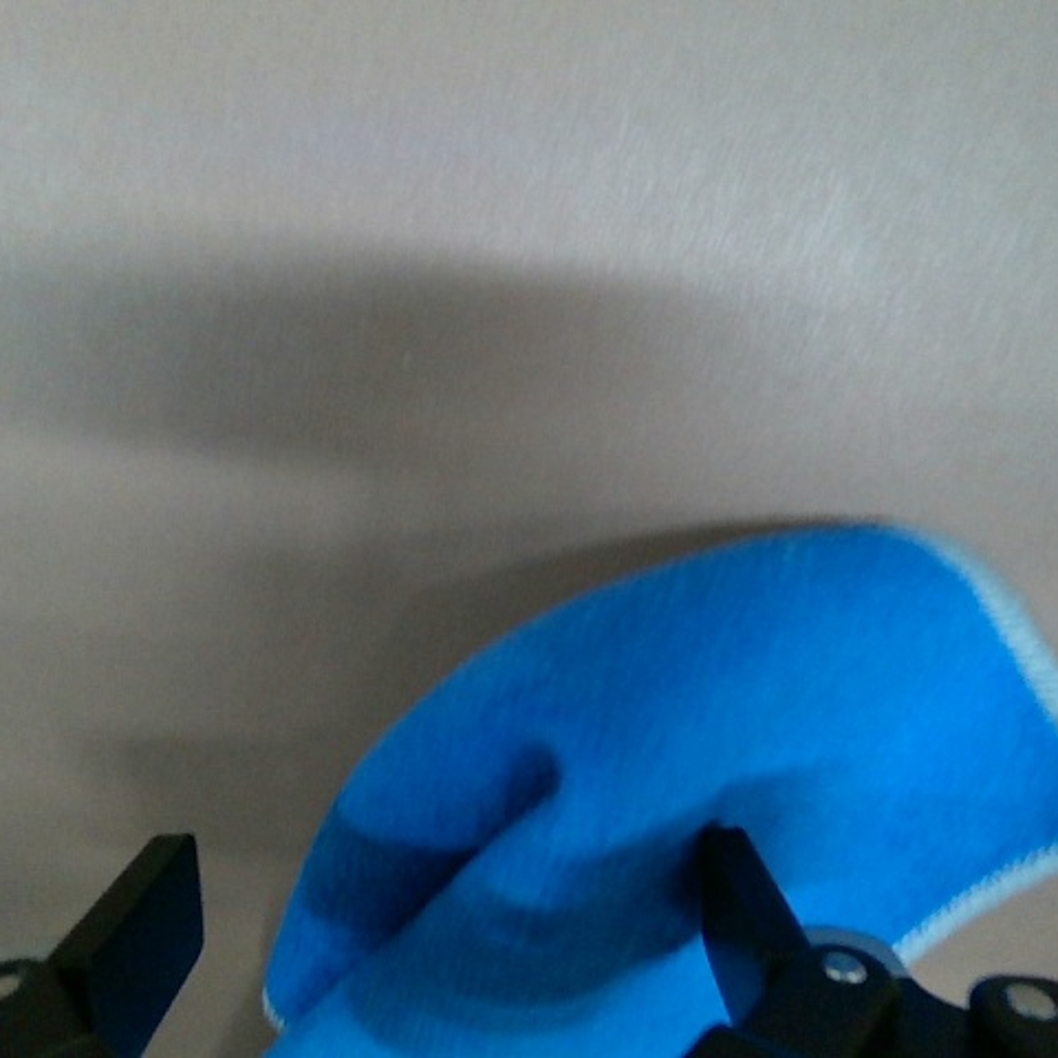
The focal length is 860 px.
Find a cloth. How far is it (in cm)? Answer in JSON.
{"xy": [682, 772], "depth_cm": 13.5}
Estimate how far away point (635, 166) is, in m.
0.138
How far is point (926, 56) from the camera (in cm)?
13.1
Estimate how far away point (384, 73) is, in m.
0.137
